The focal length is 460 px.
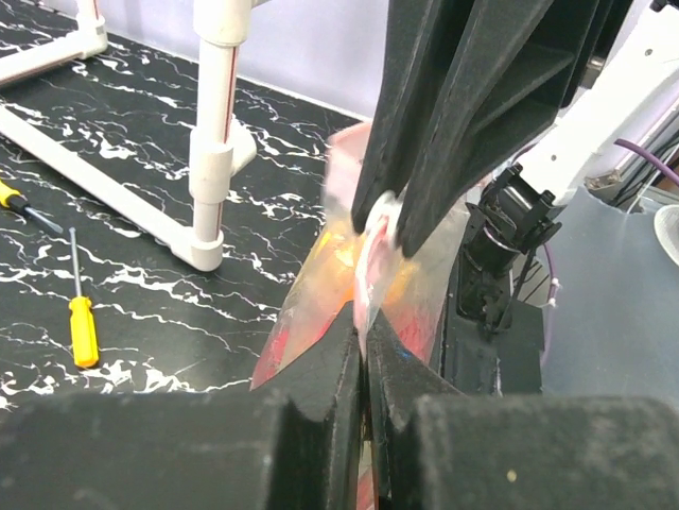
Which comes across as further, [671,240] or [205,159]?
[671,240]

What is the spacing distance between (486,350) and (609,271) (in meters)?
0.285

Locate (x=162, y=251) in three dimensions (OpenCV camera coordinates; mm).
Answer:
(-188, -4, 504)

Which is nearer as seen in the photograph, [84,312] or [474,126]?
[474,126]

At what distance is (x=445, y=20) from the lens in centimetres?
11.6

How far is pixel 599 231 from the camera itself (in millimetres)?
716

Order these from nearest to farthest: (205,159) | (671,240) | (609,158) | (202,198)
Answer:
(205,159), (202,198), (671,240), (609,158)

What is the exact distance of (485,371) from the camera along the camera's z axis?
0.503m

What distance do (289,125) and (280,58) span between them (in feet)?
0.476

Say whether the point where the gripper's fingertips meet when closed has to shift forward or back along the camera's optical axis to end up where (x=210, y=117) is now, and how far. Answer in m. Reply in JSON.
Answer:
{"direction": "forward", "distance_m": 0.197}

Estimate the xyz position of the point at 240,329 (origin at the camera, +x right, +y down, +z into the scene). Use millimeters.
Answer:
(-99, 75, 468)

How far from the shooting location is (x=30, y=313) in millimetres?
431

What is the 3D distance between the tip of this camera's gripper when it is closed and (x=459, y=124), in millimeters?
66

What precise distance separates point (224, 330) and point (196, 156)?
0.179m

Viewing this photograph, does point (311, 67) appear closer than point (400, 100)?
No

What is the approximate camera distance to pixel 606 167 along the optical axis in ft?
2.595

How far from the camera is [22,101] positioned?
1.944 ft

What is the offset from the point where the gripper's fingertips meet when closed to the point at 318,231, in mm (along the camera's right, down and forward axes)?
(-33, -49, 427)

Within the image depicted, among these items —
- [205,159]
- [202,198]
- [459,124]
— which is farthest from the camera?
[202,198]

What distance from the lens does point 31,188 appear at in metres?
0.516

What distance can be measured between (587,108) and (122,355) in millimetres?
494

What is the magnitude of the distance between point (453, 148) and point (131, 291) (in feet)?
1.393

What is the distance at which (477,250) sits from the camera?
55.8cm

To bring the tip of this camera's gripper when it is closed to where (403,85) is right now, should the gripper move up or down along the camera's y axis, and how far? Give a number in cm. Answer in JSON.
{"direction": "up", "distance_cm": 6.4}

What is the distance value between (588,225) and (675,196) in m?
0.221

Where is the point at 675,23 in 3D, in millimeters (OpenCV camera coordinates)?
(284, -196, 366)

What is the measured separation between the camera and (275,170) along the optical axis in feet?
2.044
